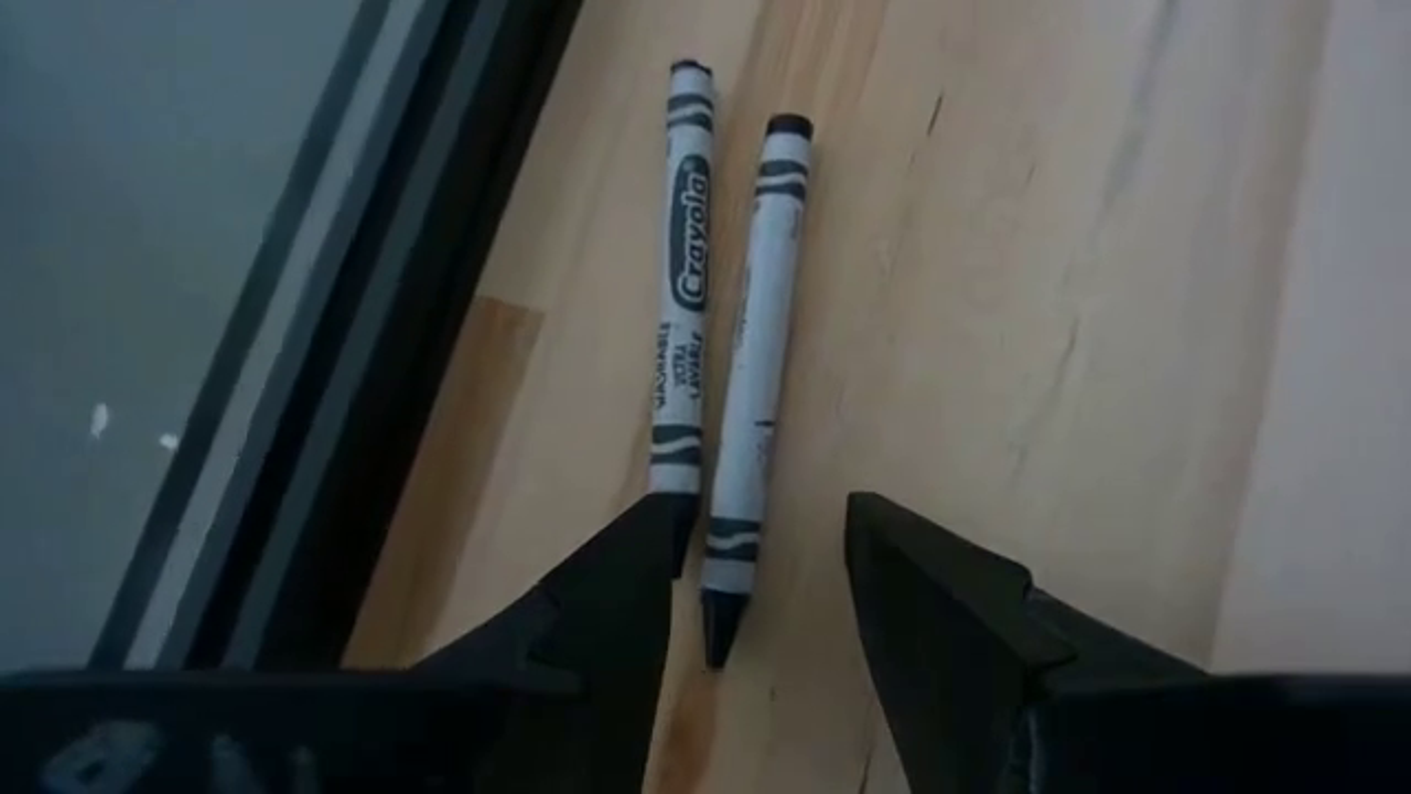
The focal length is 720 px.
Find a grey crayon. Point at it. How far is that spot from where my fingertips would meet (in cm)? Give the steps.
Where the fingertips would meet: at (776, 528), depth ≈ 11.0 cm
Grey crayon: at (781, 184), depth ≈ 11.5 cm
Forward = object depth − fingertip depth = 11.5 − 11.0 = 0.5 cm
Right of the fingertips ≈ 0.1 cm
Down from the fingertips ≈ -5.4 cm
Distance = √(forward² + right² + down²) = √(0.5² + 0.1² + (-5.4)²) = 5.4 cm
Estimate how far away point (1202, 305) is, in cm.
10.3
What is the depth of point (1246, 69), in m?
0.108
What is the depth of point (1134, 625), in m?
0.097
